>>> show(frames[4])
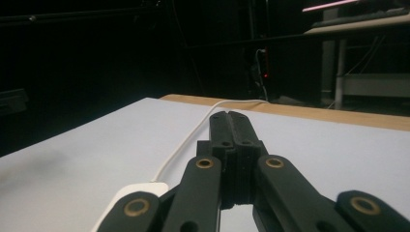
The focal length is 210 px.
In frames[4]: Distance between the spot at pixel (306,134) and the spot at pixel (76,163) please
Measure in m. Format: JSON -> {"estimate_m": 0.431}
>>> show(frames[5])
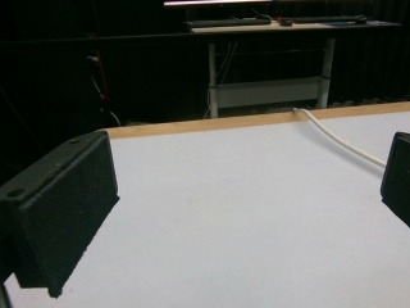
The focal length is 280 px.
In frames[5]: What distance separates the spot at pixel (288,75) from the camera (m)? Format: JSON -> {"estimate_m": 2.102}
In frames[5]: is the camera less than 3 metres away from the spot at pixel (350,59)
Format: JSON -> {"estimate": true}
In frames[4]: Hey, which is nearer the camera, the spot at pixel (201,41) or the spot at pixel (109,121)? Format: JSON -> {"estimate": "spot at pixel (109,121)"}
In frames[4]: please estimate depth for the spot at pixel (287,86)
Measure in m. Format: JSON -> {"estimate_m": 2.129}
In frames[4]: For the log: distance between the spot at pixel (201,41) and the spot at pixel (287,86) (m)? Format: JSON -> {"estimate_m": 1.055}
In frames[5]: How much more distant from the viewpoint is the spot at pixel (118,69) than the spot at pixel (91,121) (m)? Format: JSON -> {"estimate_m": 0.533}
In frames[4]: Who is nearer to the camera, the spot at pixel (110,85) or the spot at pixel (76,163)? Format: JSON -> {"estimate": "spot at pixel (76,163)"}
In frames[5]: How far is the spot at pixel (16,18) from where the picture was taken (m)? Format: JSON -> {"estimate_m": 1.130}
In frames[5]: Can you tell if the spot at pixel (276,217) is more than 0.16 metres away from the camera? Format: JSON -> {"estimate": true}
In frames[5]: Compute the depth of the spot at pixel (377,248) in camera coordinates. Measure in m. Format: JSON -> {"estimate_m": 0.226}
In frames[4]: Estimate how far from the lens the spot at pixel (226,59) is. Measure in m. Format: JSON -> {"estimate_m": 1.628}
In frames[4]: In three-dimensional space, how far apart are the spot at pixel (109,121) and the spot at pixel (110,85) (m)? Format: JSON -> {"estimate_m": 0.356}
